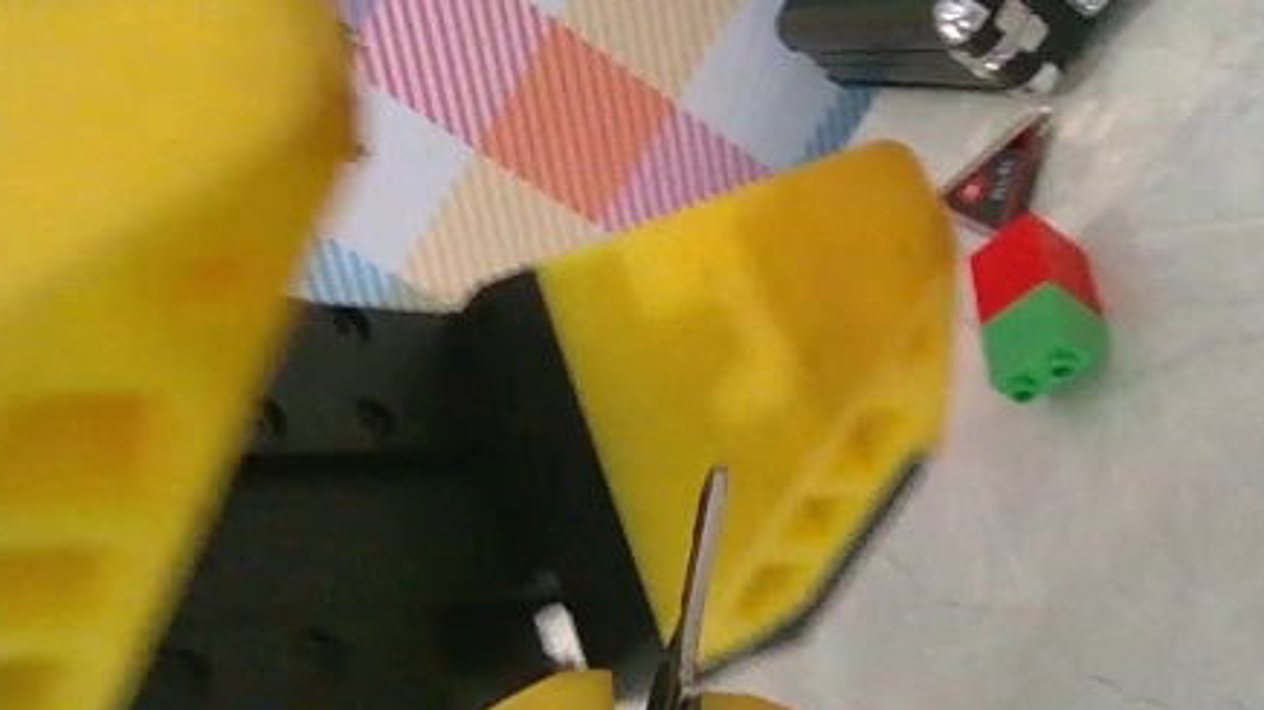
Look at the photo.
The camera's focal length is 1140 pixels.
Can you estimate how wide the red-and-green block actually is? 43 mm
